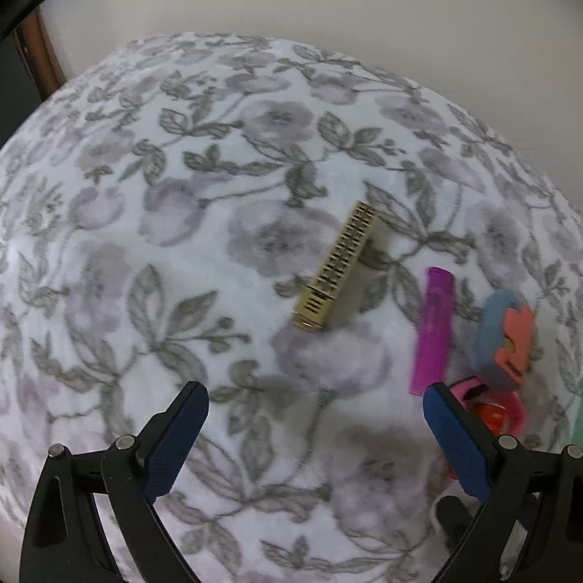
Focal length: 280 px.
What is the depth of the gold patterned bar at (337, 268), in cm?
15.0
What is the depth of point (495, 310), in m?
0.147
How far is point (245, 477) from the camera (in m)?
0.125
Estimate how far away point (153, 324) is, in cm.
13.9
